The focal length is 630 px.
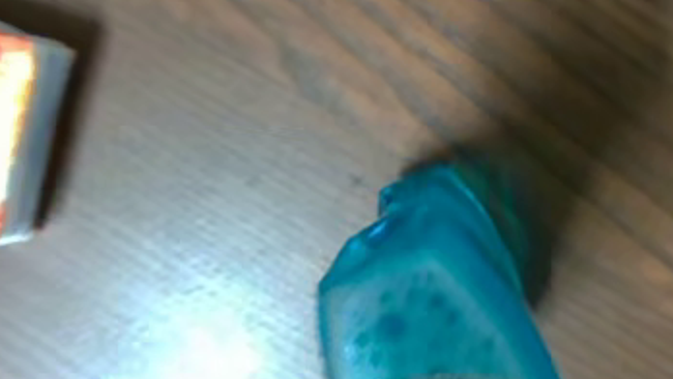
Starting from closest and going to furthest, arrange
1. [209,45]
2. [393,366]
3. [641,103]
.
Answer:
[393,366], [641,103], [209,45]

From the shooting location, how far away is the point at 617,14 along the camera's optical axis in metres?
0.212

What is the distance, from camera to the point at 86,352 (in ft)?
0.847

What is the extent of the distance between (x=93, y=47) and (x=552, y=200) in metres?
0.177

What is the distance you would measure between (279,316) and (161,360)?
51 mm

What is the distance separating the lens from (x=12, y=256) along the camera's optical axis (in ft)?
0.850

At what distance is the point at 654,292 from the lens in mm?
218

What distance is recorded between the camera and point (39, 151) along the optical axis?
9.43 inches

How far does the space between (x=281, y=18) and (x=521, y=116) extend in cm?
9.3

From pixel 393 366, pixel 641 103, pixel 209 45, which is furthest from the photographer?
pixel 209 45

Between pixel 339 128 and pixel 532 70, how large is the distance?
0.073m

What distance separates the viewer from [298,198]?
23.8 cm

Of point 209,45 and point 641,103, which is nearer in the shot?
point 641,103

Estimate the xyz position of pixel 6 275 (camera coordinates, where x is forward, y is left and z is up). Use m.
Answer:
(0.260, 0.126, -0.034)

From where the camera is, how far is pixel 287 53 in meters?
0.234

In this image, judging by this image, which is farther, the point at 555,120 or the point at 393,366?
the point at 555,120

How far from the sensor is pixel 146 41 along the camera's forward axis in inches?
9.54

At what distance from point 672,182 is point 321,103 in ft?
0.428

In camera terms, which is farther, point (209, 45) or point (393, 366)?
point (209, 45)

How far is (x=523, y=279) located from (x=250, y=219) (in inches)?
4.11

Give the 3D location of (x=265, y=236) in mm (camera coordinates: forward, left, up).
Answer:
(241, 25, -18)

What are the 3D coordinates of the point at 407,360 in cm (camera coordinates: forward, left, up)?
(9.2, -1.1, -2.6)

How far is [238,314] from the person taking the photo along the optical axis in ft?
0.807
